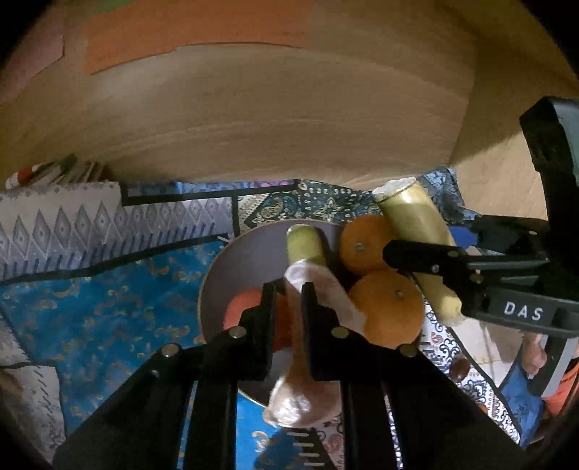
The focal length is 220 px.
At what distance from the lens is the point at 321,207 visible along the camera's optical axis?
272mm

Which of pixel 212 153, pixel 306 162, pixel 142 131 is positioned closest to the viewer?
pixel 142 131

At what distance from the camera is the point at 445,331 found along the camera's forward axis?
17.3cm

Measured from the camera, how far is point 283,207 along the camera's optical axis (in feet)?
0.85

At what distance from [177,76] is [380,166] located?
0.920 feet

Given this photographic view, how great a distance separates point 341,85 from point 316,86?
1.20 inches

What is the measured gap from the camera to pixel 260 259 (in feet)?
0.70

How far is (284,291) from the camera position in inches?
5.83

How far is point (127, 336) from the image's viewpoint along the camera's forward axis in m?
0.14

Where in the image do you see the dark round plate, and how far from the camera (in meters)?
(232,260), 0.201 meters

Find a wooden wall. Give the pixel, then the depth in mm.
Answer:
(290, 127), 214 mm

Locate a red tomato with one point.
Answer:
(238,310)

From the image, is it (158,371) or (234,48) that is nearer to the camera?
(158,371)

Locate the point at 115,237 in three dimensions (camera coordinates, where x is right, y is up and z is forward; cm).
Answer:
(-13.4, -0.3, 13.2)

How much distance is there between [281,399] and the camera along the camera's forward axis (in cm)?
10.4

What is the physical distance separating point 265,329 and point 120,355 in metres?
0.15

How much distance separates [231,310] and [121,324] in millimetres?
118

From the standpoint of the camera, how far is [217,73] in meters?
0.15

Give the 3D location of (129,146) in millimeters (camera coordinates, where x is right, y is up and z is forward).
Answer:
(-156, 84, 163)

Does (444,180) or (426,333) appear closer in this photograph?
(426,333)
